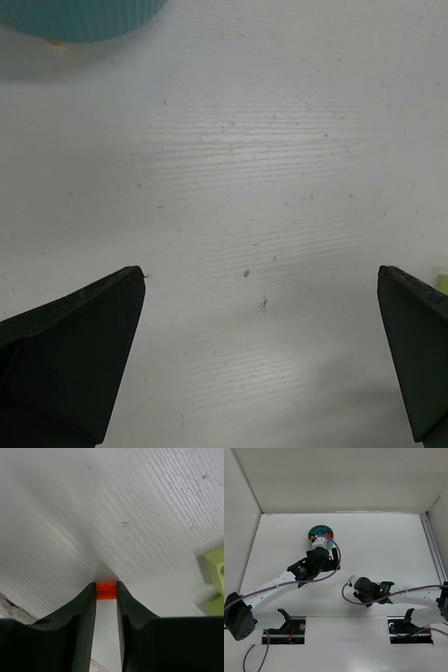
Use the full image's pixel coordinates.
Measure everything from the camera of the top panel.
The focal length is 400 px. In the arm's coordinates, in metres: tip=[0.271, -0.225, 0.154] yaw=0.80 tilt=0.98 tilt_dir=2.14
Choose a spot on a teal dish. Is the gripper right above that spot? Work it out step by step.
Teal dish: pixel (69, 8)
Spot straight below the gripper: (201, 264)
Error right in the picture: about -0.077 m
Error up in the picture: about 0.131 m
Picture right, in the arm's axes = (cos(yaw), sin(yaw)) = (cos(0.80), sin(0.80)) = (0.697, 0.717)
Picture up, in the arm's axes = (-sin(yaw), cos(yaw)) = (-0.717, 0.697)
Move = error right * picture right + error up * picture up = -0.077 * (0.697, 0.717) + 0.131 * (-0.717, 0.697) = (-0.148, 0.036) m
New position = tip + move = (0.271, -0.225) + (-0.148, 0.036) = (0.123, -0.189) m
Distance to move = sqrt((-0.148)^2 + 0.036^2) = 0.152 m
Lined up (within 0.02 m)? 0.152 >= 0.02, so no
